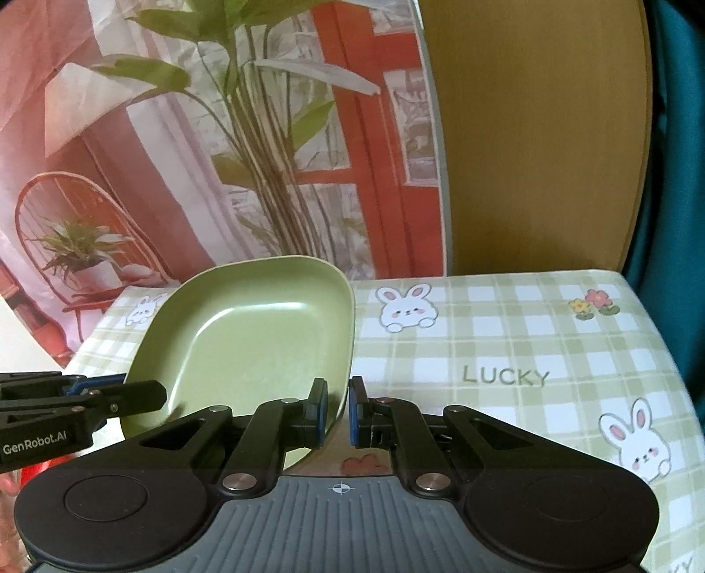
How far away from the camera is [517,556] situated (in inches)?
1.32

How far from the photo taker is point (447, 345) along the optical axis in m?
0.360

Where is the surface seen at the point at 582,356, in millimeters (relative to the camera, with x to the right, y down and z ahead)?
(279, 55, 294)

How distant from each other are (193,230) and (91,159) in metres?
0.236

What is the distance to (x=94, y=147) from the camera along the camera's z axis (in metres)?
0.381

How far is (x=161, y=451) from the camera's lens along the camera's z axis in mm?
61

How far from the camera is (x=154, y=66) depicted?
0.978 ft

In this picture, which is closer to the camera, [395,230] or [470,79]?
[470,79]

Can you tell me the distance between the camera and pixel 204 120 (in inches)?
14.41

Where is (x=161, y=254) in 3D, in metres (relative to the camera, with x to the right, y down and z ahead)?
(-0.346, -0.106, 0.577)

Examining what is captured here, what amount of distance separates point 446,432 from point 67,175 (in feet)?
2.231

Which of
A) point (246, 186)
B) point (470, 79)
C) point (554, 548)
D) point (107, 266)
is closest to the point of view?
point (554, 548)

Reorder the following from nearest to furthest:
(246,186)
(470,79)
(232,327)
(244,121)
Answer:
(232,327), (470,79), (244,121), (246,186)

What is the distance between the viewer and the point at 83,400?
0.446 ft

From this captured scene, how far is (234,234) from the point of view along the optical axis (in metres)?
0.516

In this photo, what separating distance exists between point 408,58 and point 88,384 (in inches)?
16.55

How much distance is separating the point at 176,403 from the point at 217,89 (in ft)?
1.221

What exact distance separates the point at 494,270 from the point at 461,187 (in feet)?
0.480

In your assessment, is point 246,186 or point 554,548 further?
point 246,186

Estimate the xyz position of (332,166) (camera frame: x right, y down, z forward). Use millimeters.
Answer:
(-6, -183, 401)

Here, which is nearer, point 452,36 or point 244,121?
point 452,36

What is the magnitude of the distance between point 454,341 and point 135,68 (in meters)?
0.554

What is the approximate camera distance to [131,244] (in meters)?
0.558
